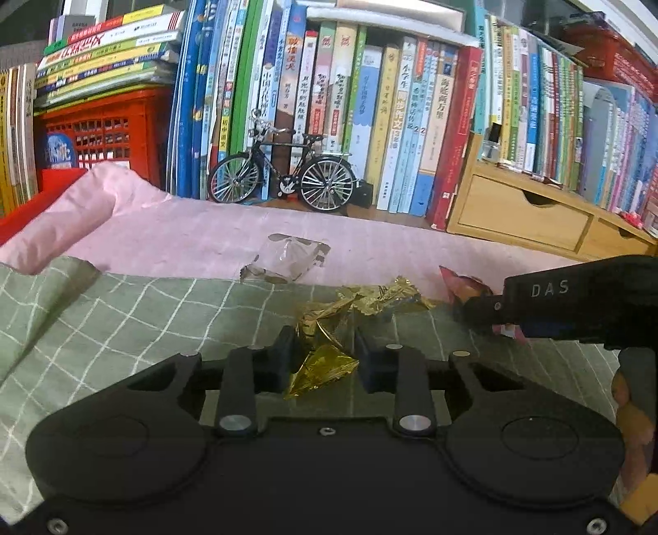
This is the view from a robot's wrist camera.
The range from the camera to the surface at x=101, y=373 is 129 mm.
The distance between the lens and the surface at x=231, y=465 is 44 mm.
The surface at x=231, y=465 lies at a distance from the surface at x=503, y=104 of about 460 mm.
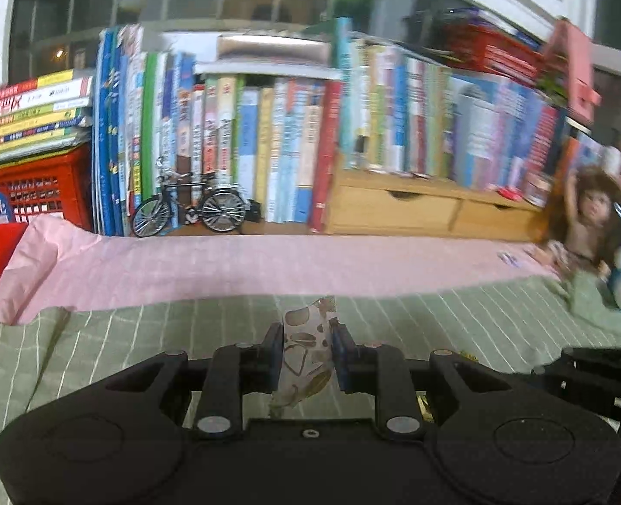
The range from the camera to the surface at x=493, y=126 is 480 mm.
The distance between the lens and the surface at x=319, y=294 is 368 mm.
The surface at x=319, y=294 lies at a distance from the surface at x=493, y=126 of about 436 mm.
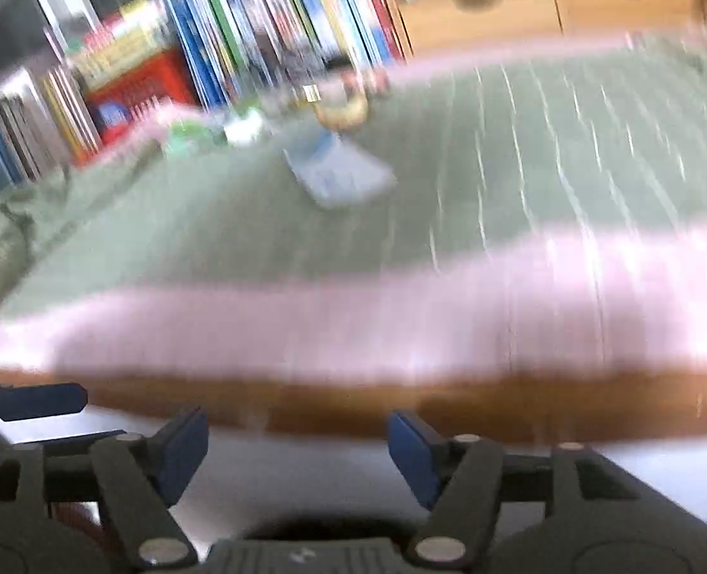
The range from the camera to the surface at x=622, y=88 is 364 mm.
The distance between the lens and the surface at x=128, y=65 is 695 mm.
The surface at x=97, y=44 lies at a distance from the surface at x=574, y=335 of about 885 mm.
